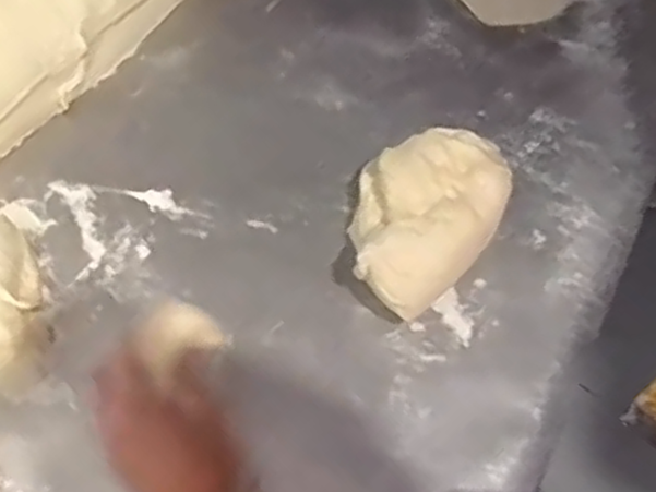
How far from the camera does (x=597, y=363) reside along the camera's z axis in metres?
1.573

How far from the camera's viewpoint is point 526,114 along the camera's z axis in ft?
2.293

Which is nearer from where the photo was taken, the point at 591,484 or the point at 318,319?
the point at 318,319

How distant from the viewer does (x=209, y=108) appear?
2.243ft

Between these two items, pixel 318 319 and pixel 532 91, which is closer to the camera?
pixel 318 319

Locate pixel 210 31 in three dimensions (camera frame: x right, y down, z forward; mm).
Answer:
(-103, -188, 713)

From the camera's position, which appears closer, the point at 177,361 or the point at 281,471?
the point at 177,361

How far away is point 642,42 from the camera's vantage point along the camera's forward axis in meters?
0.728

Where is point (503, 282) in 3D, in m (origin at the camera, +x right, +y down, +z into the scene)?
(0.135, 0.028, 0.648)

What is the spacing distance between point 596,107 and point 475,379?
0.257 m

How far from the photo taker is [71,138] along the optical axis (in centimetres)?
68.2

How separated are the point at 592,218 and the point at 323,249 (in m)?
0.213

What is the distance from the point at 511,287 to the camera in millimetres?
648

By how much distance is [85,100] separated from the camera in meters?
0.692

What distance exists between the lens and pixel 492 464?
60.0cm

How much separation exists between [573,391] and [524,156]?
2.434 feet

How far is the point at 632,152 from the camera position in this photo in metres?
0.696

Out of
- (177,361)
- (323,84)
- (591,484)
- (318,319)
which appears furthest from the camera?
(591,484)

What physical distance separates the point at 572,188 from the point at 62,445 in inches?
17.33

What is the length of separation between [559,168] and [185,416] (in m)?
0.376

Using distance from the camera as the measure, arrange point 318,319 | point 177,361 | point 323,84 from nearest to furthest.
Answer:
1. point 177,361
2. point 318,319
3. point 323,84

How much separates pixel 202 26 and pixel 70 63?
125 millimetres

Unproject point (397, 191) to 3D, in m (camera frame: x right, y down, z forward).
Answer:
(0.050, -0.040, 0.602)
